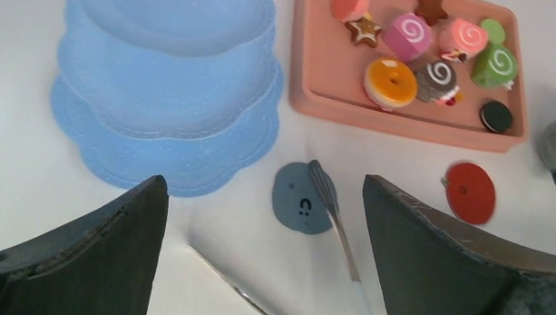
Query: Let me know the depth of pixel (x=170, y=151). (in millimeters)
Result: Pixel (x=170, y=151) sits about 439 millimeters away.
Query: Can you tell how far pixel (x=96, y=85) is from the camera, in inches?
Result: Close to 13.3 inches.
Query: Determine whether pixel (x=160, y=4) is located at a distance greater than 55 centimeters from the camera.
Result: No.
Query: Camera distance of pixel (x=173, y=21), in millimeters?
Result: 268 millimeters, roughly.
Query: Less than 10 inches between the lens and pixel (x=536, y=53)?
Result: No.
